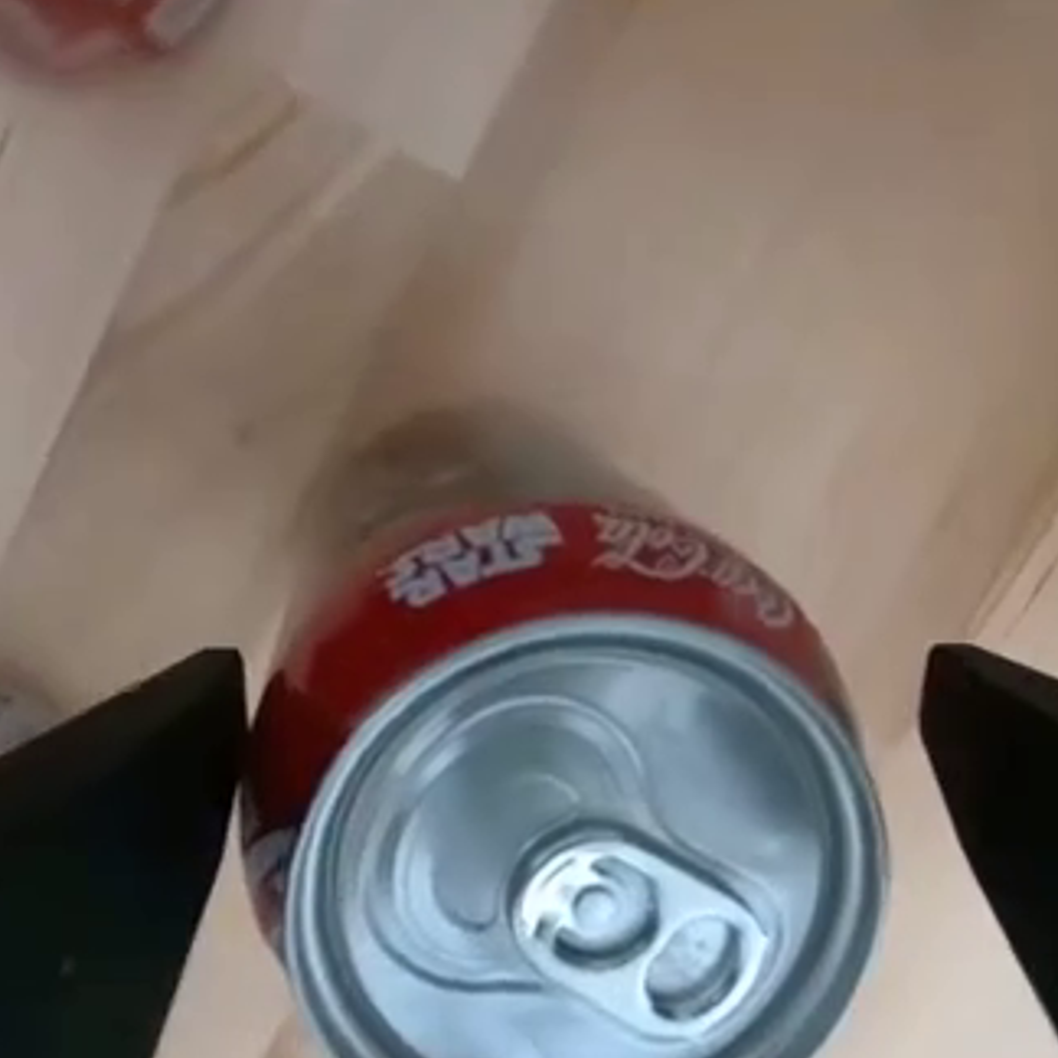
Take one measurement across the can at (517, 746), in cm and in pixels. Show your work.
Real size ≈ 5.5 cm
Edge pixels: (253, 746), (860, 746)
Size in pixels = 860 - 253 = 607 px
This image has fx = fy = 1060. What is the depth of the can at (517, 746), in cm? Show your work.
Depth = focal length · real size / size in pixels = 1060 · 5.5 / 607 = 9.6 cm
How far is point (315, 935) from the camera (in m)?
0.090
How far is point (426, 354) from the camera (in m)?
0.202
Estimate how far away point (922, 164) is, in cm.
20.6
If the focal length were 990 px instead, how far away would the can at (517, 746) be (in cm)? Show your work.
Depth = focal length · real size / size in pixels = 990 · 5.5 / 607 = 9.0 cm
